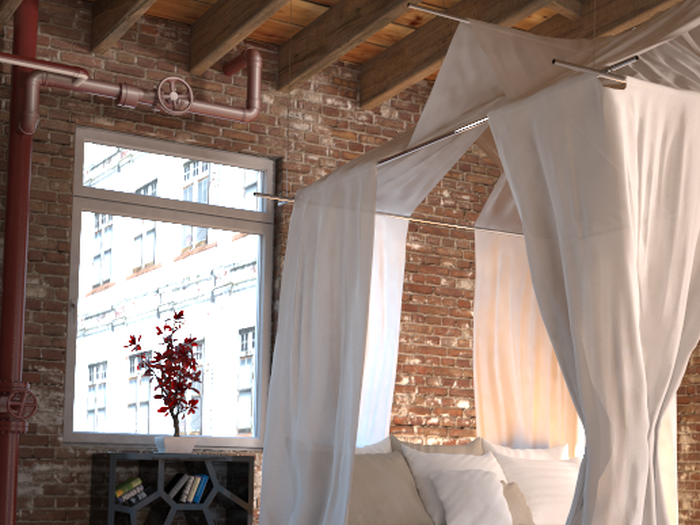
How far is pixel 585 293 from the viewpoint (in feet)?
13.3

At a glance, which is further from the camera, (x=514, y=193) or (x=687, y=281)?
(x=514, y=193)

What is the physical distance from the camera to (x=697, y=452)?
808cm

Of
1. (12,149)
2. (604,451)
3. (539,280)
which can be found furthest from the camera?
(12,149)

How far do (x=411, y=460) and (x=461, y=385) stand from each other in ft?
6.70

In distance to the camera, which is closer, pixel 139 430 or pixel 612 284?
pixel 612 284

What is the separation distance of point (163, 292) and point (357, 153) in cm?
159

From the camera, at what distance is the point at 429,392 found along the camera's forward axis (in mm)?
7756

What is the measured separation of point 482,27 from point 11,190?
8.84ft

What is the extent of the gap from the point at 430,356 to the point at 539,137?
3632 millimetres

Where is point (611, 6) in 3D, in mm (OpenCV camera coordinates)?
(1428, -1400, 6684)

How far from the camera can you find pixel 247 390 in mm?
7199

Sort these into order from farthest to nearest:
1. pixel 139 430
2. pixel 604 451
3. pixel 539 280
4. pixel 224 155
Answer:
pixel 224 155, pixel 139 430, pixel 539 280, pixel 604 451

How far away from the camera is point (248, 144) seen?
24.1ft

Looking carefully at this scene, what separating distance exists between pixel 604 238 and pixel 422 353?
3.84 metres

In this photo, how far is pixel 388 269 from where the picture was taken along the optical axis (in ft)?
20.3

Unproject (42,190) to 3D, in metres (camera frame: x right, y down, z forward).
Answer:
(-1.68, -0.38, 6.66)

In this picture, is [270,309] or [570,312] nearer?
[570,312]

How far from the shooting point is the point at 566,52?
5039 millimetres

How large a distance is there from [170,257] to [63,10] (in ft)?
4.86

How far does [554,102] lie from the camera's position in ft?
14.0

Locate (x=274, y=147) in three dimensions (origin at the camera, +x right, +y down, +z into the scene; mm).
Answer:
(-462, -697, 7437)

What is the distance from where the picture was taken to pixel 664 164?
4186 mm
